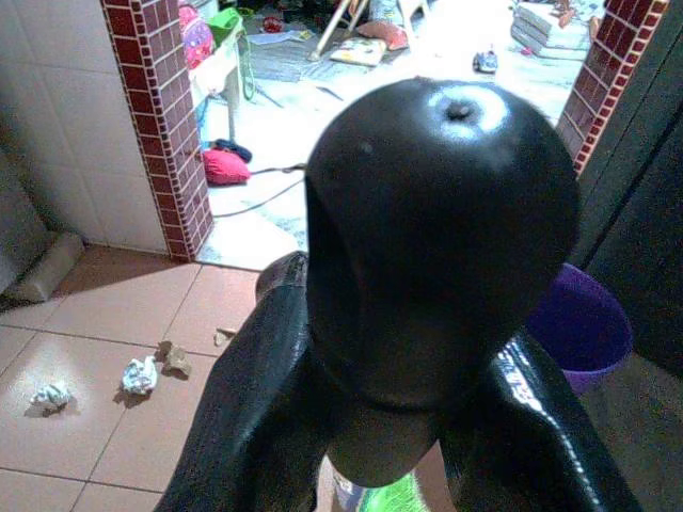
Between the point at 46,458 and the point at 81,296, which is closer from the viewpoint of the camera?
the point at 46,458

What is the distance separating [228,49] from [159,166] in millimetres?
557

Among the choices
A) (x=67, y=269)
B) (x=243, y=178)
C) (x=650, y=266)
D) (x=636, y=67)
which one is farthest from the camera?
(x=243, y=178)

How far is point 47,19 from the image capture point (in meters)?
0.851

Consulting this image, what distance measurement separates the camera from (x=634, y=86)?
31.77 inches

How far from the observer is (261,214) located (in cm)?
138.9

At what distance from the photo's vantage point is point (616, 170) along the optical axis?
909mm

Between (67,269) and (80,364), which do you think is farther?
(67,269)

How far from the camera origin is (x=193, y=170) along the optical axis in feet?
3.700

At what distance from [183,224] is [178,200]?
77 mm

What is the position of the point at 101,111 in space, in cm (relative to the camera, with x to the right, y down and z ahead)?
(-52.9, -30.3, 95.7)

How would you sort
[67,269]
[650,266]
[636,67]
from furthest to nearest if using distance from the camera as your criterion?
[67,269]
[650,266]
[636,67]

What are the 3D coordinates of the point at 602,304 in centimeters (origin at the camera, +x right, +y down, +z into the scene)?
(47.7, 10.2, 78.8)

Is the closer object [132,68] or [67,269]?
[132,68]

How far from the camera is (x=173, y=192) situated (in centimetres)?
106.1

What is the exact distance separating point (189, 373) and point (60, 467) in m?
0.273

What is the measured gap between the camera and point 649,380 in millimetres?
1008

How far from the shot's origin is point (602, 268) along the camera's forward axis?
102.7 cm

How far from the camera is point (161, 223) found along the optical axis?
3.742 ft

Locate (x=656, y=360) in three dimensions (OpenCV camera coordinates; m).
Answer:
(0.755, 0.267, 1.033)

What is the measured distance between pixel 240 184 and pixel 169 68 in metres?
0.591

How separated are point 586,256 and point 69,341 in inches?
48.58

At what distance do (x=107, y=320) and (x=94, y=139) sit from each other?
43.1 centimetres
